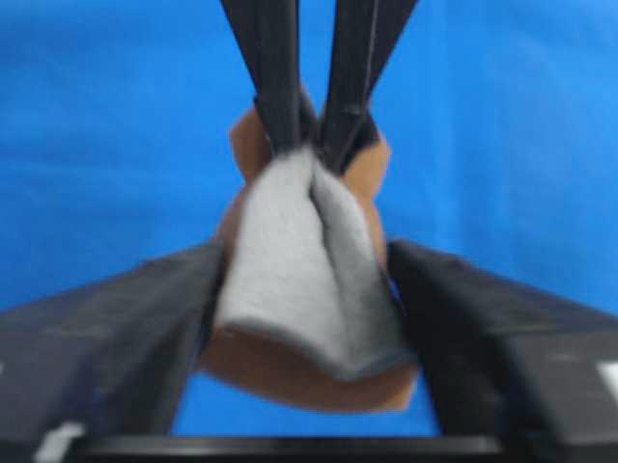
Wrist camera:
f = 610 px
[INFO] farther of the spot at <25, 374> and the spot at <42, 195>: the spot at <42, 195>
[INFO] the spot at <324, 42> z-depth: 0.352 meters
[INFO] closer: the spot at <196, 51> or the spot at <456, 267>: the spot at <456, 267>
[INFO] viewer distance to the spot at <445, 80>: 0.345 meters
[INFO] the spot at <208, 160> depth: 0.321 meters
